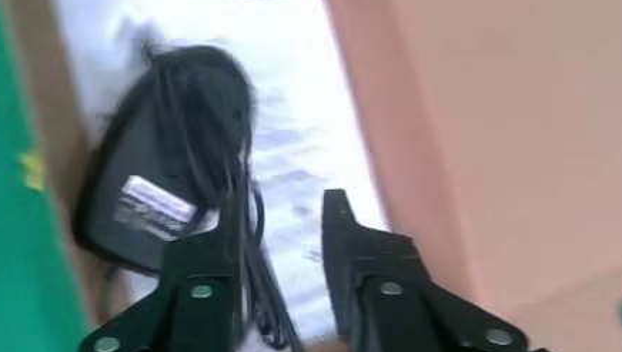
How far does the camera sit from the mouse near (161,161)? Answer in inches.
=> Depth: 10.5 in.
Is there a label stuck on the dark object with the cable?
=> Yes, there is a pale label with dark print on it.
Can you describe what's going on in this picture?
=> A black gripper with two jaws reaches in from the bottom toward a dark, rounded object with a bundled black cable. The object rests on a white, paper-like sheet, with a pinkish-tan surface to the right and a green area at the left. The whole view is rather blurry.
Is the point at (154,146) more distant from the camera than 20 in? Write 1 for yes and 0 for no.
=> 0
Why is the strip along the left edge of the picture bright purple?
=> The strip along the left edge is actually green, with a small yellow mark on it.
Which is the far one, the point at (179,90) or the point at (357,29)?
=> Looks like the point at (357,29).
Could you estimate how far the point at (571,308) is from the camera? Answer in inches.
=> Estimated at 13.5 in.
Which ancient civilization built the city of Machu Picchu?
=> The Inca
